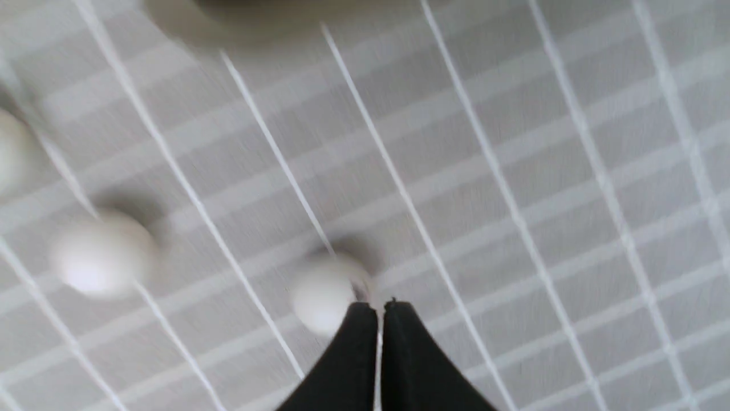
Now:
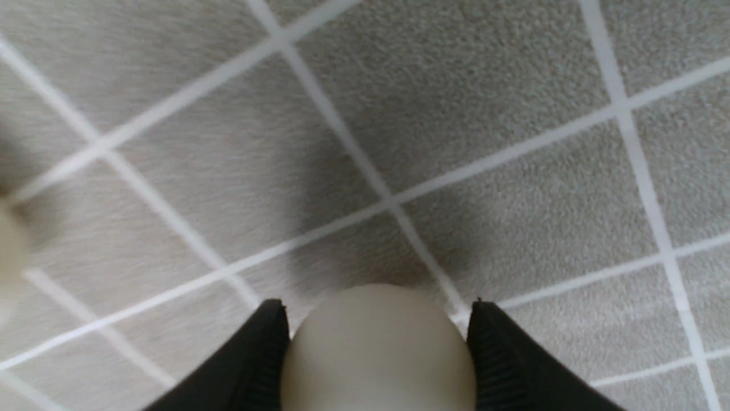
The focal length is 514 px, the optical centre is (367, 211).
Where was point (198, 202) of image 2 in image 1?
[232, 233]
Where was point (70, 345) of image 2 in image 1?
[135, 329]
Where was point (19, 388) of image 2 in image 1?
[86, 369]
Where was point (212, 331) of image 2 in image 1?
[223, 313]
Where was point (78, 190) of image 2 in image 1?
[174, 227]
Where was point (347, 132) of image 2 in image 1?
[303, 198]
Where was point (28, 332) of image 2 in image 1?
[111, 321]
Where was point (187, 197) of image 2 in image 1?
[227, 230]
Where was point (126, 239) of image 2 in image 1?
[190, 255]
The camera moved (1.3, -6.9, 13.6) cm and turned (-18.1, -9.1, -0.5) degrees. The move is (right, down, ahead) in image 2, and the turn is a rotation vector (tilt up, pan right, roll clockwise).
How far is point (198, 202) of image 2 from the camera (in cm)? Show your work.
In image 1: (232, 233)
Lens distortion: small
With the camera's turn undone = (232, 233) rotated by (18.1, 9.1, 0.5) degrees = (314, 68)
Shift in y = 68 - 202 = -134 px
Pixels from centre = 68 - 211 = -143 px
Depth = (focal length * move down - pixels from centre * move ahead) / shift = (514 * (-6.9) - (-143) * 13.6) / (-134) = (-3546.6 - (-1944.8)) / (-134) = -1601.8 / (-134) = 12.0 cm
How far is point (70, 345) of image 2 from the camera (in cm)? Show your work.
In image 1: (135, 329)
Lens distortion: small
With the camera's turn undone = (135, 329) rotated by (18.1, 9.1, 0.5) degrees = (231, 161)
Shift in y = 161 - 345 = -184 px
Pixels from centre = 161 - 211 = -50 px
Depth = (focal length * move down - pixels from centre * move ahead) / shift = (514 * (-6.9) - (-50) * 13.6) / (-184) = (-3546.6 - (-680)) / (-184) = -2866.6 / (-184) = 15.6 cm
